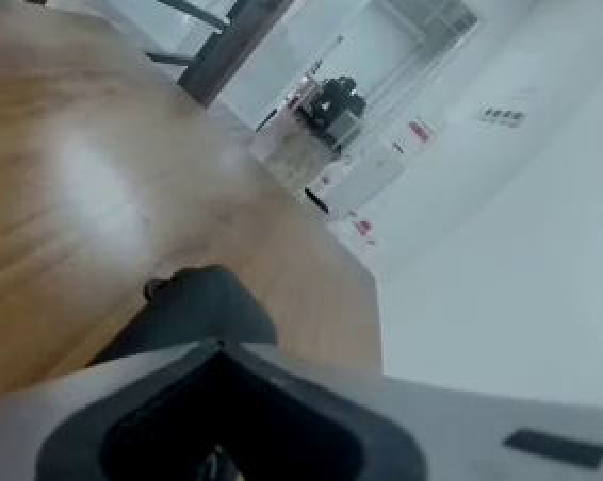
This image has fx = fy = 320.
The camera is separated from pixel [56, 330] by 11.4 cm.
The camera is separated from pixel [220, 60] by 123.3 cm.
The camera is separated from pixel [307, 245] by 37.7 cm.
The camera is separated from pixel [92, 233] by 15.8 cm.
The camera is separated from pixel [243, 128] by 333.1 cm.
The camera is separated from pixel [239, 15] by 107.9 cm.
